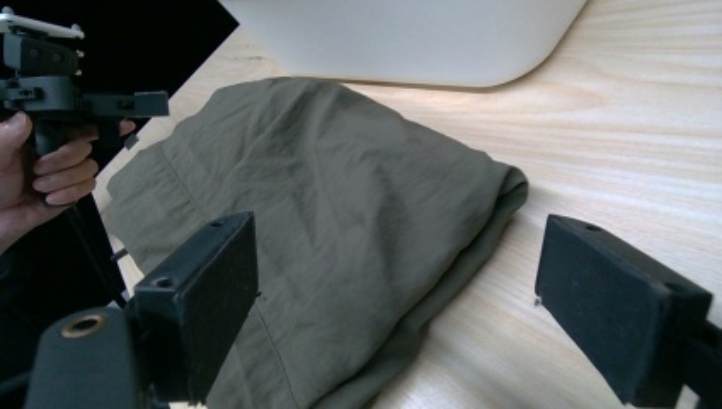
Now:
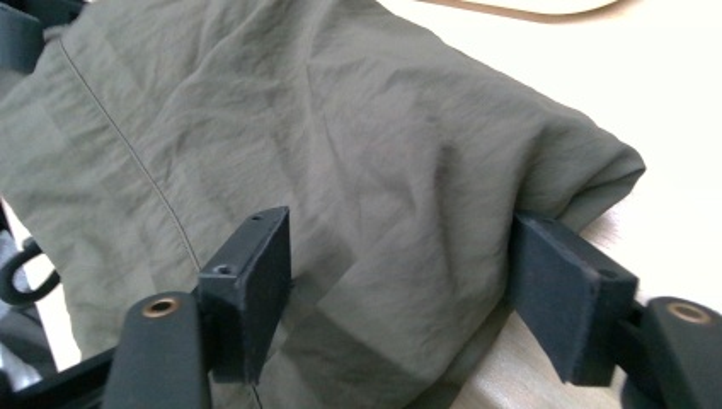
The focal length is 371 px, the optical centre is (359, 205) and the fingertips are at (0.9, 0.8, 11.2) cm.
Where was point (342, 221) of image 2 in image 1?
[337, 248]
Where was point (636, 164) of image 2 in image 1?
[520, 179]
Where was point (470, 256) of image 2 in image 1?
[406, 260]
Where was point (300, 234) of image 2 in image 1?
[309, 259]
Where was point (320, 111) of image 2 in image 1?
[323, 176]
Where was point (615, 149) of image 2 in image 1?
[504, 170]
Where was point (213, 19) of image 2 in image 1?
[253, 124]
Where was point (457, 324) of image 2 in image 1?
[396, 303]
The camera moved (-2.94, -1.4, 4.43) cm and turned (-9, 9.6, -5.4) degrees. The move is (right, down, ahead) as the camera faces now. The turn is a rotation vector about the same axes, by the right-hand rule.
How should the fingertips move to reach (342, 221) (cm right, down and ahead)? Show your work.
Match in image 1: (337, 248)
Lens distortion: small
With the camera's turn undone = (337, 248) rotated by (9, -9.6, 5.4) degrees = (272, 185)
Disparity in x = 272 - 342 = -70 px
Pixels from centre = 272 - 359 = -87 px
Depth = (focal length * move right - pixels from centre * move ahead) / disparity = (371 * (-2.94) - (-87) * 4.43) / (-70) = (-1090.74 - (-385.41)) / (-70) = -705.33 / (-70) = 10.1 cm
Right of the camera = (x - centre x) * depth / focal length = (342 - 359) * 10.1 / 371 = -0.5 cm
Down from the camera = (y - centre y) * depth / focal length = (221 - 205) * 10.1 / 371 = 0.4 cm
From the fingertips = (right, down, depth) - fingertips = (-0.5, 0.4, 10.1) - (0.9, 0.8, 11.2) = (-1.4, -0.4, -1.1) cm
Would the fingertips close on that exact spot? yes
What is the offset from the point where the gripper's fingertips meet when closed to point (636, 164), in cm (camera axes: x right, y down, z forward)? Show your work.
Match in image 1: (520, 179)
Lens distortion: small
With the camera's turn undone = (520, 179) rotated by (9, -9.6, 5.4) degrees = (457, 134)
Disparity in x = 457 - 636 = -179 px
Pixels from centre = 457 - 359 = 98 px
Depth = (focal length * move right - pixels from centre * move ahead) / disparity = (371 * (-2.94) - 98 * 4.43) / (-179) = (-1090.74 - 434.14) / (-179) = -1524.88 / (-179) = 8.5 cm
Right of the camera = (x - centre x) * depth / focal length = (636 - 359) * 8.5 / 371 = 6.3 cm
Down from the camera = (y - centre y) * depth / focal length = (164 - 205) * 8.5 / 371 = -0.9 cm
From the fingertips = (right, down, depth) - fingertips = (6.3, -0.9, 8.5) - (0.9, 0.8, 11.2) = (5.4, -1.7, -2.7) cm
Would the fingertips close on that exact spot? no
